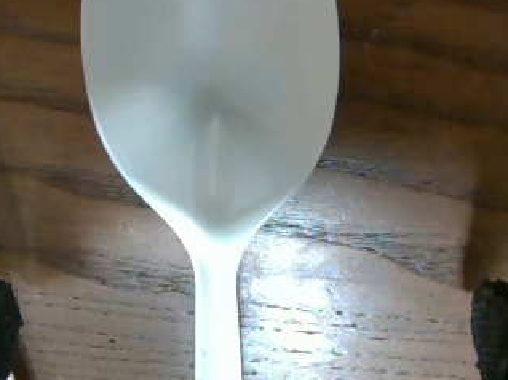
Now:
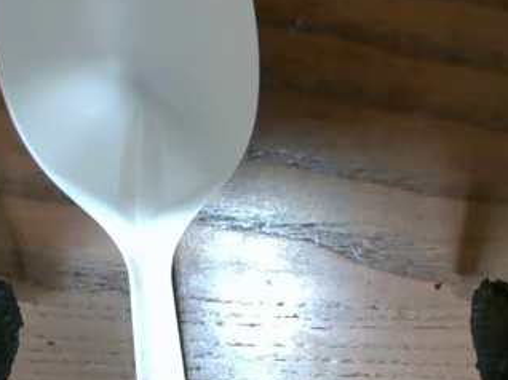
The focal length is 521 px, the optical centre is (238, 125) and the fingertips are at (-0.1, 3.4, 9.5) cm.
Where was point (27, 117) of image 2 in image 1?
[111, 120]
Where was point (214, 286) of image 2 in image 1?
[274, 292]
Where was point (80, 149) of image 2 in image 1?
[158, 153]
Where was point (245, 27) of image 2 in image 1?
[325, 40]
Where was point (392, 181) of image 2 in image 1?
[459, 193]
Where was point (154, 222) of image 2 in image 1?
[223, 227]
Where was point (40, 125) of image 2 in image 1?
[122, 128]
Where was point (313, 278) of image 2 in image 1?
[374, 288]
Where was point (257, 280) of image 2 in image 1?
[318, 287]
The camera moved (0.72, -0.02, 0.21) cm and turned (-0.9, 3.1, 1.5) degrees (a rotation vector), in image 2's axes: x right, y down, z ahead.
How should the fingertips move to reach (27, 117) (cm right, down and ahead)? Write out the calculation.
Match in image 1: (111, 120)
Lens distortion: small
With the camera's turn undone = (111, 120) rotated by (0.9, -3.1, -1.5) degrees = (80, 115)
Shift in x = 80 - 27 = 53 px
Pixels from centre = 80 - 238 = -158 px
Depth = (focal length * move right - pixels from centre * move ahead) / shift = (521 * 0.72 - (-158) * 0.21) / 53 = (375.12 - (-33.18)) / 53 = 408.3 / 53 = 7.7 cm
Right of the camera = (x - centre x) * depth / focal length = (27 - 238) * 7.7 / 521 = -3.1 cm
Down from the camera = (y - centre y) * depth / focal length = (117 - 125) * 7.7 / 521 = -0.1 cm
From the fingertips = (right, down, depth) - fingertips = (-3.1, -0.1, 7.7) - (-0.1, 3.4, 9.5) = (-3.0, -3.5, -1.8) cm
Between the fingers? no
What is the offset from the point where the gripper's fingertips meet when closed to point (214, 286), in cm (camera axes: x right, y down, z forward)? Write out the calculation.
Match in image 1: (274, 292)
Lens distortion: small
With the camera's turn undone = (274, 292) rotated by (0.9, -3.1, -1.5) degrees = (250, 282)
Shift in x = 250 - 214 = 36 px
Pixels from centre = 250 - 238 = 12 px
Depth = (focal length * move right - pixels from centre * move ahead) / shift = (521 * 0.72 - 12 * 0.21) / 36 = (375.12 - 2.52) / 36 = 372.6 / 36 = 10.4 cm
Right of the camera = (x - centre x) * depth / focal length = (214 - 238) * 10.4 / 521 = -0.5 cm
Down from the camera = (y - centre y) * depth / focal length = (286 - 125) * 10.4 / 521 = 3.2 cm
From the fingertips = (right, down, depth) - fingertips = (-0.5, 3.2, 10.4) - (-0.1, 3.4, 9.5) = (-0.4, -0.2, 0.9) cm
Between the fingers? maybe
